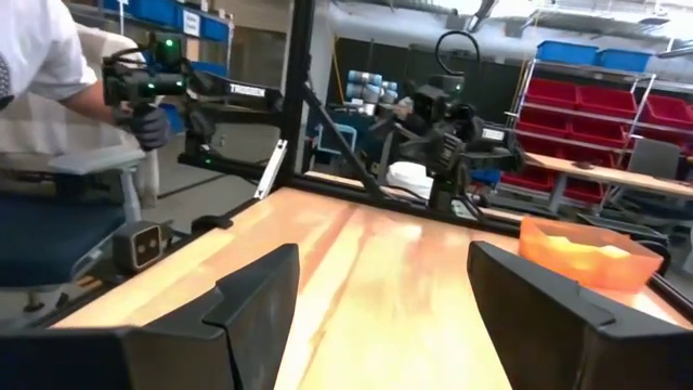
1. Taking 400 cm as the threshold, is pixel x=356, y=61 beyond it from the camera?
yes
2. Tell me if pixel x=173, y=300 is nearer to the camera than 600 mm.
yes
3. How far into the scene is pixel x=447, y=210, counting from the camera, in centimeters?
About 75.4 cm.
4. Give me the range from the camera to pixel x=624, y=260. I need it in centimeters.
I'd estimate 54.4 cm.
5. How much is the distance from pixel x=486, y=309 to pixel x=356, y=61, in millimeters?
They're about 5338 mm apart.
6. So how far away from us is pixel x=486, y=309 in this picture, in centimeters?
Maybe 8.9 cm.
